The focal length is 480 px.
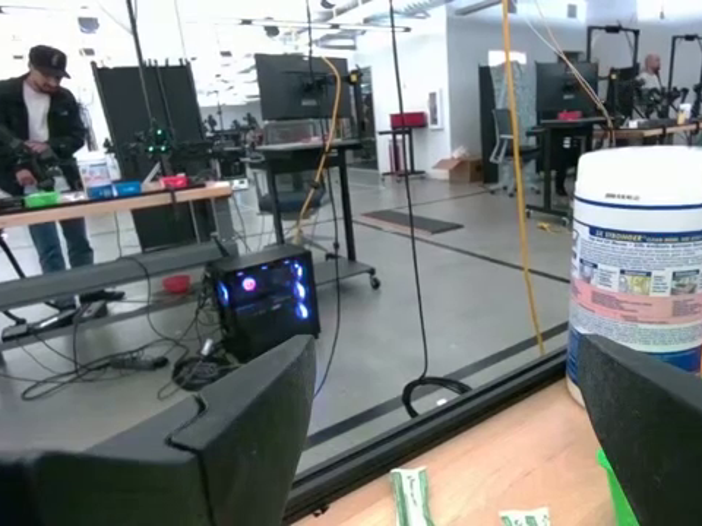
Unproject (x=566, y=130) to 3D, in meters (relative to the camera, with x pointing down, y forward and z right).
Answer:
(-1.021, 3.493, 1.663)

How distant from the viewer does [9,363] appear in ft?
7.600

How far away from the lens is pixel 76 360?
2.229m

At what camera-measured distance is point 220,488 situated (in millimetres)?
66

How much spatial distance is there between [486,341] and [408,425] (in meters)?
1.638

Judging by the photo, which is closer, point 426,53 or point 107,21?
point 107,21

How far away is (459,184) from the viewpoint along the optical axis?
16.638 ft

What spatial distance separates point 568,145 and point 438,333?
7.687 ft

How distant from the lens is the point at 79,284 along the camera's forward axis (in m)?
1.667

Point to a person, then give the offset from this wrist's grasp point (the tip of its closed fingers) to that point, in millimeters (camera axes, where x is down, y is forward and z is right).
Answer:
(31, 133), offset (-572, 2054, -1376)

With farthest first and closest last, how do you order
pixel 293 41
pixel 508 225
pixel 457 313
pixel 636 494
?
1. pixel 293 41
2. pixel 508 225
3. pixel 457 313
4. pixel 636 494

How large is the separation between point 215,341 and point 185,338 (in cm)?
21.6

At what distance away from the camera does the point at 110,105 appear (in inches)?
83.63

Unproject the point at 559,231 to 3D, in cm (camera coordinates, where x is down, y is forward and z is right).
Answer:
(-22.3, 321.1, 147.4)

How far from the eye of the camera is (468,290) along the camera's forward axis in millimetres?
2430

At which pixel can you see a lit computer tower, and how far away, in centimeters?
(266, 294), 199.1 centimeters

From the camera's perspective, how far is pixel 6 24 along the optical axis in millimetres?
3846

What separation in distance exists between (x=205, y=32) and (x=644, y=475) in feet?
15.536

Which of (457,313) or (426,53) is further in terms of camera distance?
(426,53)
